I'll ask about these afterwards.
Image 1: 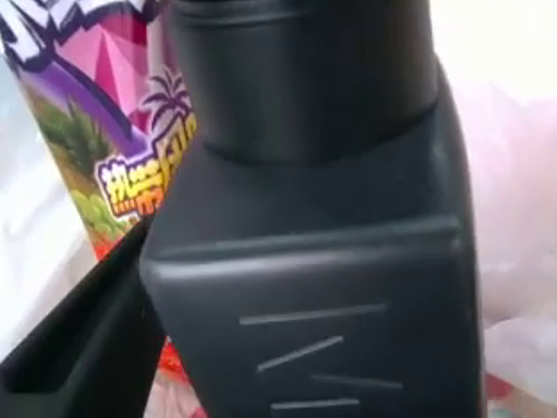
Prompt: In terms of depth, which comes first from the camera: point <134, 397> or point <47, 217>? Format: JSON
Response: {"result": "point <134, 397>"}

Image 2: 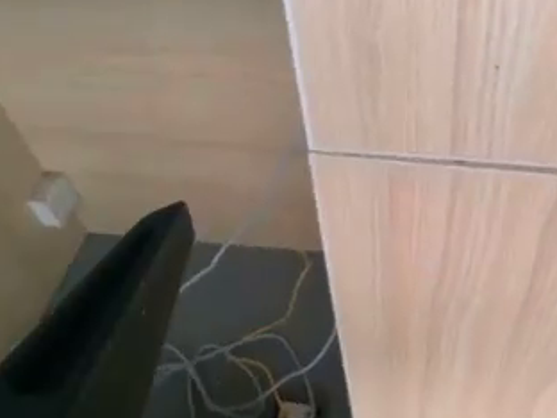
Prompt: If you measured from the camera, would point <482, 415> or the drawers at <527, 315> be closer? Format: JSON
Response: {"result": "drawers at <527, 315>"}

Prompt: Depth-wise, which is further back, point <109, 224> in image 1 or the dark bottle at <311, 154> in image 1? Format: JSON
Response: {"result": "point <109, 224> in image 1"}

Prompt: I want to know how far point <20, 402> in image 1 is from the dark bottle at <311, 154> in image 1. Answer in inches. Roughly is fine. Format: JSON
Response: {"result_in": 2}

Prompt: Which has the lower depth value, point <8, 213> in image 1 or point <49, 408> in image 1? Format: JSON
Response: {"result": "point <49, 408> in image 1"}

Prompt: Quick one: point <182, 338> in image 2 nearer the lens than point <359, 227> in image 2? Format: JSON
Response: {"result": false}

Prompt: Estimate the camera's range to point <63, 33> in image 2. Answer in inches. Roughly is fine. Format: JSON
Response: {"result_in": 39}

